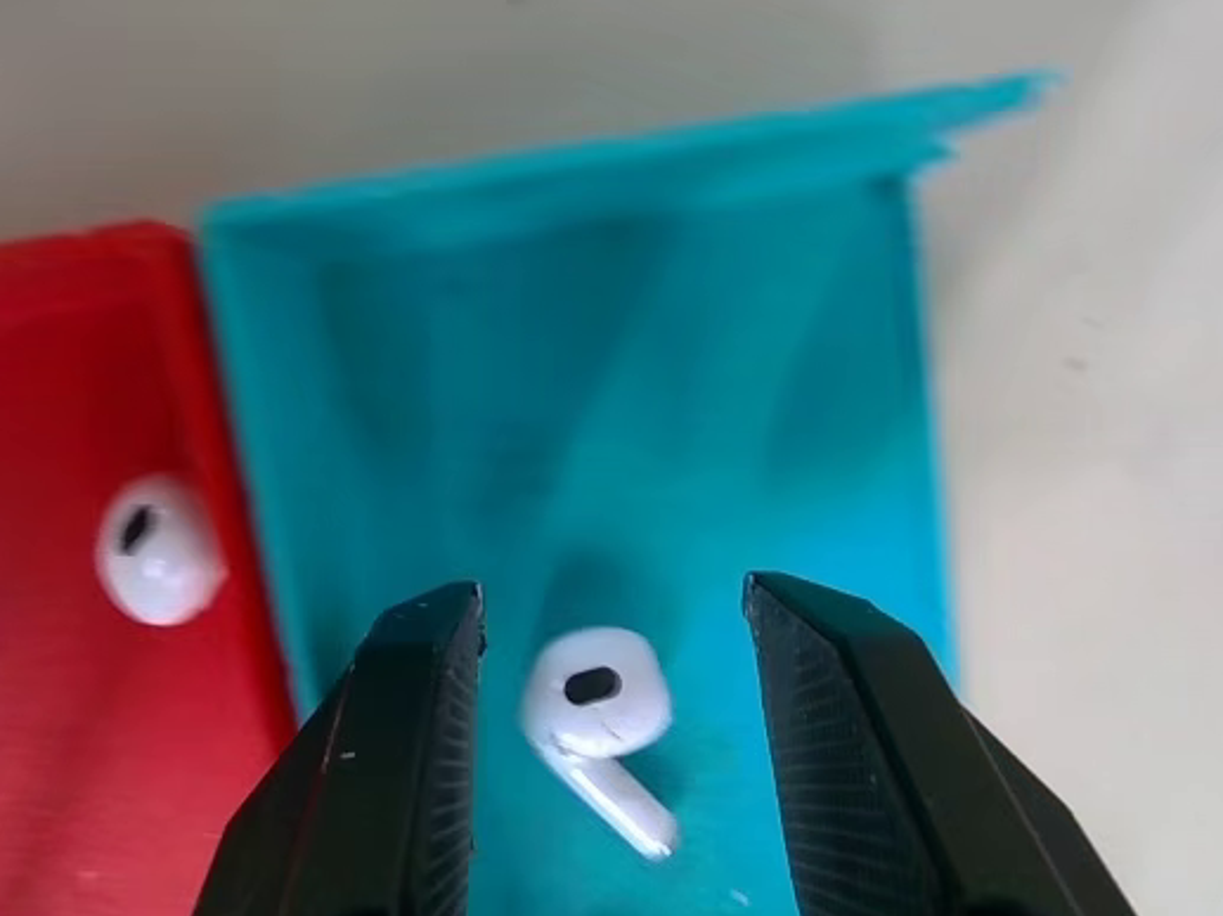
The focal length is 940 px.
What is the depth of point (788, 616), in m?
0.085
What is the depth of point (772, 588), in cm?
9.1
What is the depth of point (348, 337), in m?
0.111
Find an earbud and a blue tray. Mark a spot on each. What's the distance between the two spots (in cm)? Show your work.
Earbud: at (594, 694), depth ≈ 11.2 cm
Blue tray: at (606, 379), depth ≈ 11.5 cm
Difference in the image plane ≈ 3.8 cm
Depth difference = 11.5 - 11.2 = 0.3 cm
Total distance = sqrt(difference in the image plane^2 + depth difference^2) = sqrt(3.8^2 + 0.3^2) = 3.8 cm
